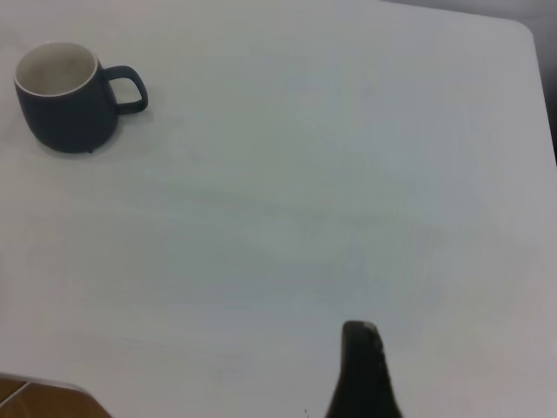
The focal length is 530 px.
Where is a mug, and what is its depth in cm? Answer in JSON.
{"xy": [70, 108], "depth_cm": 50.8}
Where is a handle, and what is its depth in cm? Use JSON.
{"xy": [120, 71], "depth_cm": 53.7}
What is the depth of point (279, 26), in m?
0.681
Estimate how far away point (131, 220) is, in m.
0.525
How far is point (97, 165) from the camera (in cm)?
55.9
